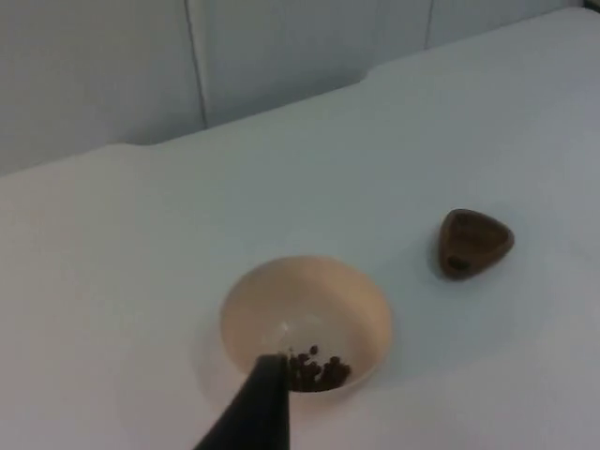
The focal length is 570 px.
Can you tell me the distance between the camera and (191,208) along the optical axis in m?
0.688

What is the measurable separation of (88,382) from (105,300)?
94 mm

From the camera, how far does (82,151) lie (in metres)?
0.762

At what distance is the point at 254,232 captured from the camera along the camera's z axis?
25.93 inches

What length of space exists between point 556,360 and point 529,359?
2.5 centimetres

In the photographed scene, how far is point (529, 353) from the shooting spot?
53.9 cm

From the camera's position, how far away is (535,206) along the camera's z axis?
0.691 meters

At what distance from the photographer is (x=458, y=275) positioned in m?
0.593

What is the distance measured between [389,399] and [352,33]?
1.907 feet

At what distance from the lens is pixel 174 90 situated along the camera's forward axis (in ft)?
2.547

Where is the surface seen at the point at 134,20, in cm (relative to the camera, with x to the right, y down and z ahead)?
(-20.1, -25.6, 69.0)

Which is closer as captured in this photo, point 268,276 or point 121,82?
point 268,276

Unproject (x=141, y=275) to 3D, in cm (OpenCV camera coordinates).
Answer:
(-17.2, 4.2, 61.0)

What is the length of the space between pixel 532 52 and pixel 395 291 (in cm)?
61.0

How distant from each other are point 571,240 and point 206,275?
0.406m

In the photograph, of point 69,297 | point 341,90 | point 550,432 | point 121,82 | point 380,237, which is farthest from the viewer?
point 341,90

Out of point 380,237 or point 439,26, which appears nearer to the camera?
point 380,237

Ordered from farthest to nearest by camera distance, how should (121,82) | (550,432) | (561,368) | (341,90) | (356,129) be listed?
(341,90) → (356,129) → (121,82) → (561,368) → (550,432)

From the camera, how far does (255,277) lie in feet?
1.713

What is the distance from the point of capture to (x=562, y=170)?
74.3 cm

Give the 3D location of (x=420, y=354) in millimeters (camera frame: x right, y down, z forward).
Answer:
(109, 112, 538)

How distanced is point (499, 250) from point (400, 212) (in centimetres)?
12.6

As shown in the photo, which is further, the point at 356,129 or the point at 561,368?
the point at 356,129
